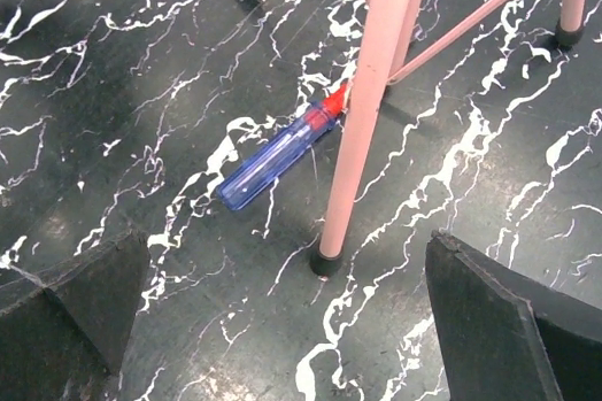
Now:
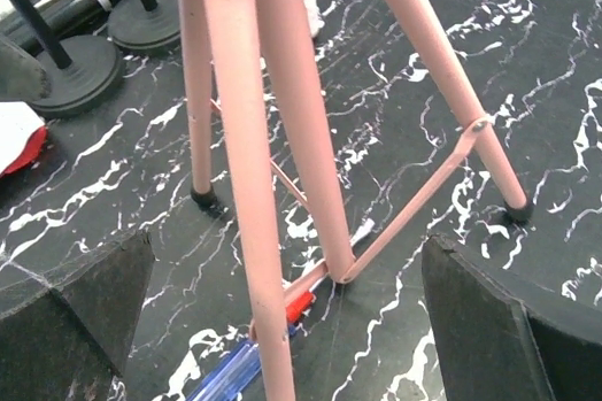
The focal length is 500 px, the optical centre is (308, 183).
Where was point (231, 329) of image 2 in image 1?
[269, 118]
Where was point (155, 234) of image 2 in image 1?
[188, 17]
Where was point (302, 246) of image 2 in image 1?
[344, 46]
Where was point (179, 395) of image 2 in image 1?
[218, 175]
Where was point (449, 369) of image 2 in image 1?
on the gripper
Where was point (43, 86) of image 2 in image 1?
out of view
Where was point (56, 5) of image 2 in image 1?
out of view
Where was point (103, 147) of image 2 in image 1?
out of view
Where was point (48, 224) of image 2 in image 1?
out of view
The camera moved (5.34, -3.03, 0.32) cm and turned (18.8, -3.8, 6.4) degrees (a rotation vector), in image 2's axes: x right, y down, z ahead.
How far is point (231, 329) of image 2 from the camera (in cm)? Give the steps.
Same point in image 1: (269, 118)
Lens distortion: small
With the camera's turn undone = (269, 118) rotated by (-18.8, 3.8, -6.4) degrees = (304, 286)
Shift in x = 304 - 231 = 73 px
Pixels from centre = 304 - 308 = -4 px
Depth = (focal length * move right - pixels from centre * move ahead) / shift = (500 * 5.34 - (-4) * 0.32) / 73 = (2670 - (-1.28)) / 73 = 2671.28 / 73 = 36.6 cm
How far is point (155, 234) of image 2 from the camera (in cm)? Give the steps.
Same point in image 1: (188, 17)
Lens distortion: small
With the camera's turn undone = (188, 17) rotated by (-18.8, 3.8, -6.4) degrees = (220, 199)
Shift in x = 220 - 155 = 65 px
Pixels from centre = 220 - 308 = -88 px
Depth = (focal length * move right - pixels from centre * move ahead) / shift = (500 * 5.34 - (-88) * 0.32) / 65 = (2670 - (-28.16)) / 65 = 2698.16 / 65 = 41.5 cm
